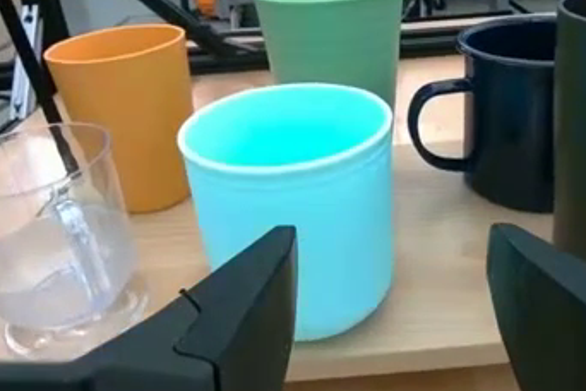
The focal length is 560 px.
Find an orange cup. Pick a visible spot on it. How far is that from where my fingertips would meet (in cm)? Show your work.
Where the fingertips would meet: at (391, 246), depth ≈ 10.9 cm
Orange cup: at (117, 66), depth ≈ 29.4 cm
Ahead = object depth − fingertip depth = 29.4 − 10.9 = 18.5 cm
Right of the fingertips ≈ -12.8 cm
Down from the fingertips ≈ -6.4 cm
Total distance = √(ahead² + right² + down²) = √(18.5² + (-12.8)² + (-6.4)²) = 23.4 cm
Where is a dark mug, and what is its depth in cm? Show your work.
Location: (509, 45)
Edge pixels: (479, 195), (483, 25)
Apparent span = √((483 − 479)² + (195 − 25)²) = 170 px
Physical span ≈ 10.5 cm
Depth = focal length × physical span / apparent span = 560 × 10.5 / 170 = 34.6 cm
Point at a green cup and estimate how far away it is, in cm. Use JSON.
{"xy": [329, 12], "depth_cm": 27.8}
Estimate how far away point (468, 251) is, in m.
0.284
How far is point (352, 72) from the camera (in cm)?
29.8
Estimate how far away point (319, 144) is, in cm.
26.3
